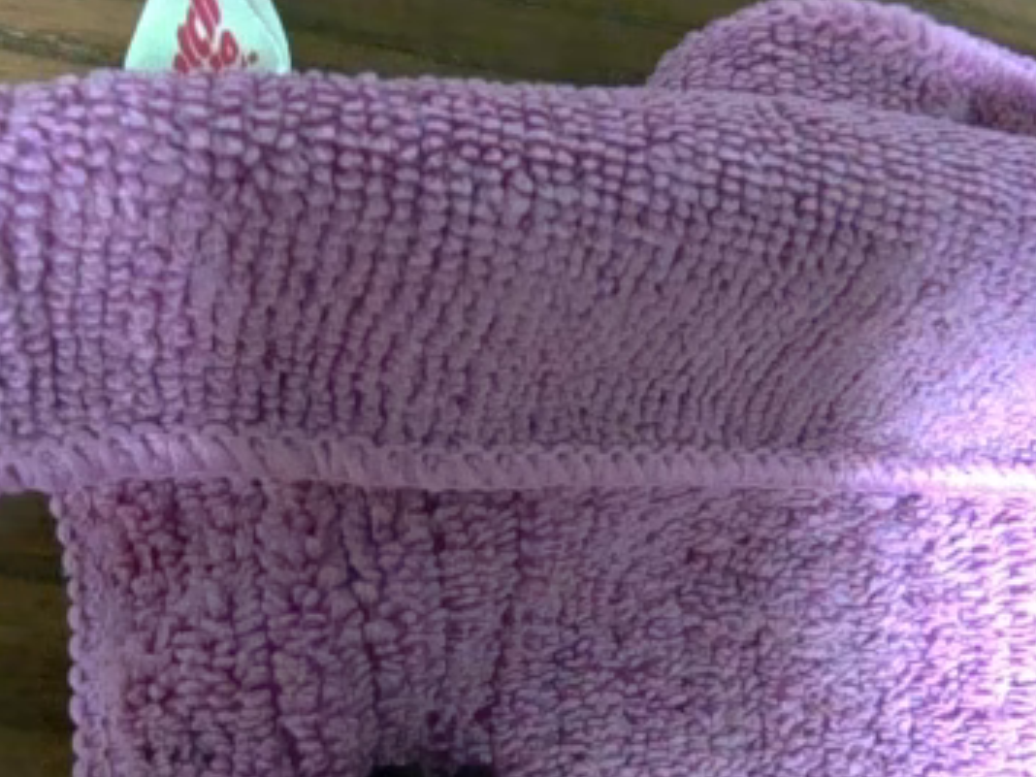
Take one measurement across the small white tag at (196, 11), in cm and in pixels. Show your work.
Actual span ≈ 1.2 cm
Edges: (144, 11), (275, 11)
Apparent span = 275 - 144 = 131 px
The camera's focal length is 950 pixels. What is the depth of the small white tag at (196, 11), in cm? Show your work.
Distance from the camera = focal length * actual span / apparent span = 950 * 1.2 / 131 = 8.7 cm
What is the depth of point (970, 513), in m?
0.11
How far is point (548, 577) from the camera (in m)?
0.09
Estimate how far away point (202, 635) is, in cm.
8.1
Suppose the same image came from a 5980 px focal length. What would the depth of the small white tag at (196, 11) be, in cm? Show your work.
Distance from the camera = focal length * actual span / apparent span = 5980 * 1.2 / 131 = 54.8 cm
